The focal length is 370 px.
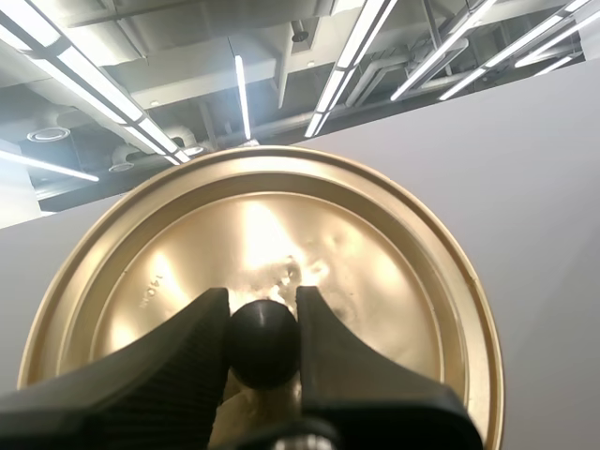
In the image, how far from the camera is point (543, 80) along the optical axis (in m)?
0.61

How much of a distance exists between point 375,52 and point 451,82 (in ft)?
3.84

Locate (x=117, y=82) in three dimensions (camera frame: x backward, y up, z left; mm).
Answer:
(-2901, 1133, 1518)

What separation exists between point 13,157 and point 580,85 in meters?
4.15

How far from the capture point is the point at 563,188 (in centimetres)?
60.5

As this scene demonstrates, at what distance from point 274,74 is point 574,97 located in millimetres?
3522

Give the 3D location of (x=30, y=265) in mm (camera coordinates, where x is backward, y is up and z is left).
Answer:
(-506, -59, 388)

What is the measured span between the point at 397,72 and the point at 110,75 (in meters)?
3.33

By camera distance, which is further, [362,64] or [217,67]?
[362,64]

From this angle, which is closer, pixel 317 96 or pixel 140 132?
pixel 140 132

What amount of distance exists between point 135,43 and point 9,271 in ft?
7.55

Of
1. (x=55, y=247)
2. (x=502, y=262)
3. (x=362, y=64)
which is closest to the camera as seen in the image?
(x=55, y=247)

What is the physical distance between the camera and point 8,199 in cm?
333.3

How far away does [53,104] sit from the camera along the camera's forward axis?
3031mm

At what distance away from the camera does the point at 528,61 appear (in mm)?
4580

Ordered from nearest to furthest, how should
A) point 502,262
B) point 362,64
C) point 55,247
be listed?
point 55,247, point 502,262, point 362,64

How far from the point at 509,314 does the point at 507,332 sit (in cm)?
2.9

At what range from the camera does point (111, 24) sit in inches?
79.59

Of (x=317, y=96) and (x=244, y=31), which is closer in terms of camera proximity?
(x=244, y=31)

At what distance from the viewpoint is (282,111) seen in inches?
170.58

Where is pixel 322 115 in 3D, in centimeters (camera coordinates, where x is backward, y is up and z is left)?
(-423.1, 125.6, -17.7)

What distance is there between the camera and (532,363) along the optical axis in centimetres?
59.1

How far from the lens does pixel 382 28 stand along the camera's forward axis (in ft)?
12.19
